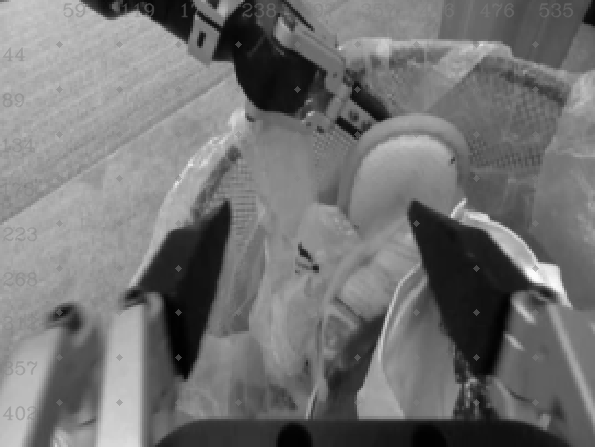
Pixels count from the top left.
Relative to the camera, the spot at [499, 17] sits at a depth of 28.6 cm.
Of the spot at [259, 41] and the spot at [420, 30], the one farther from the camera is the spot at [420, 30].
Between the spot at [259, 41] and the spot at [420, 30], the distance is 80.1 cm.
